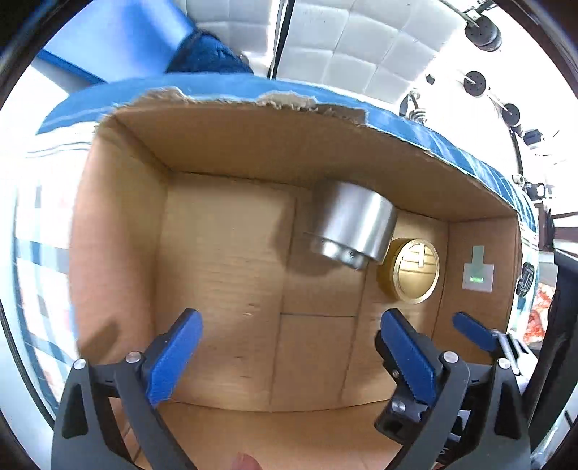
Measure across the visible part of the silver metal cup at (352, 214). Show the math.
Actual span ≈ 5.8 cm
Endpoints: (338, 261), (361, 186)
Span in the image = √((361 − 338)² + (261 − 186)²) = 78 px
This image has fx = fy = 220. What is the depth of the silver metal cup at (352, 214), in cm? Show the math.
Depth = focal length × actual span ÷ span in the image = 220 × 5.8 ÷ 78 = 16.4 cm
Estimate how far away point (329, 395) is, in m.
0.211
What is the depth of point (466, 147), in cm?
114.4
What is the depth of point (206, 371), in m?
0.189
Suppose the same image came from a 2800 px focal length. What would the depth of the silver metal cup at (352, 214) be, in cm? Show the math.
Depth = focal length × actual span ÷ span in the image = 2800 × 5.8 ÷ 78 = 208.2 cm
